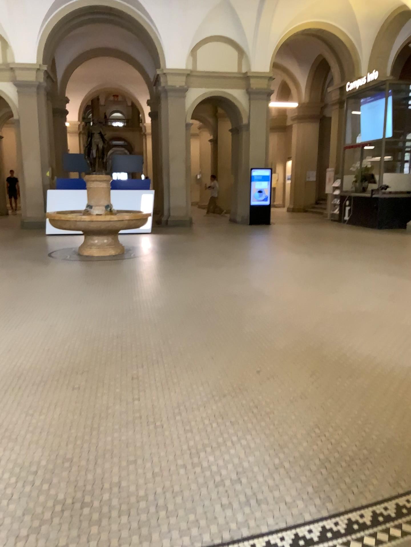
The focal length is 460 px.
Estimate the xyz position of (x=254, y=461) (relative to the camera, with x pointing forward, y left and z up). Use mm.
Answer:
(2283, -242, -949)

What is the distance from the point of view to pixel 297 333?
4184mm

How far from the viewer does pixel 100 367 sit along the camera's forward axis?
3.41 m

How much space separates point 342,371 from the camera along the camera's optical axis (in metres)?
3.34

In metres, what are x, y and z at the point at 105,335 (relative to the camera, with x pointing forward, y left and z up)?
(4.12, 0.92, -0.57)

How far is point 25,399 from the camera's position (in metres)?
2.90

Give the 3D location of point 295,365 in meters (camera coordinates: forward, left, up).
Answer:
(3.46, -0.67, -0.71)

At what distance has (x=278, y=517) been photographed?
1894 mm

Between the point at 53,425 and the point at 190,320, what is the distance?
2109mm

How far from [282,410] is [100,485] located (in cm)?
118

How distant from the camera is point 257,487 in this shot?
2.09 meters

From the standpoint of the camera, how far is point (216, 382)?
318 cm

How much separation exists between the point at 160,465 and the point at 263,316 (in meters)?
2.61

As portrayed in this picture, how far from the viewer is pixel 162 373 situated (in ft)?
10.9

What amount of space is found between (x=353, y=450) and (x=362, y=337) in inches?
72.7

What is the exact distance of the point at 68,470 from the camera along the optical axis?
221 centimetres

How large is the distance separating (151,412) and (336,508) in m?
1.21
